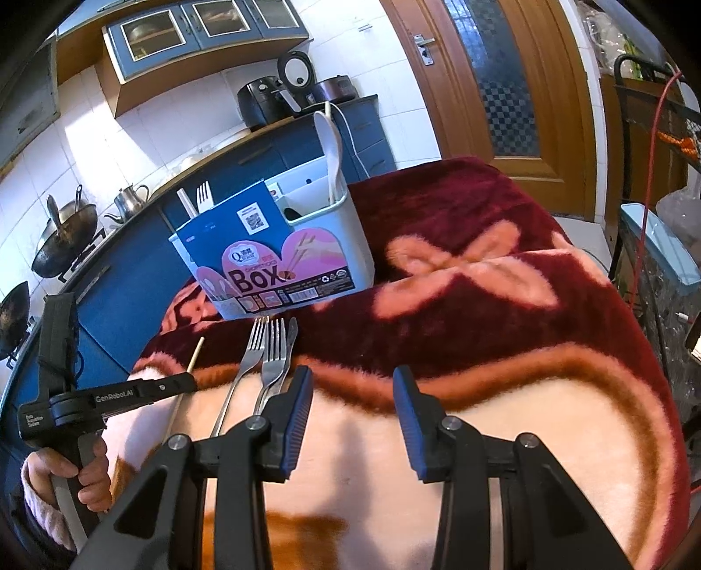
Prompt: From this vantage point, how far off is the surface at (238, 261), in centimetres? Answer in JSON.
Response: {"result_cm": 22.2}

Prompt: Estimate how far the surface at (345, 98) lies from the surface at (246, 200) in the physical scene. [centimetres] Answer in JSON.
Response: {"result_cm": 132.8}

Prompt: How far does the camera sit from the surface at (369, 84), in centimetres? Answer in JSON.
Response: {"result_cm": 111.0}

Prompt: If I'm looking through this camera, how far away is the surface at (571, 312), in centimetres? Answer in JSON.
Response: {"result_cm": 13.3}

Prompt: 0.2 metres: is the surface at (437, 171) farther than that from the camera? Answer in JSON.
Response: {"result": true}

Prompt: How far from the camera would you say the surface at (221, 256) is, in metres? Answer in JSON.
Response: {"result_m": 0.223}

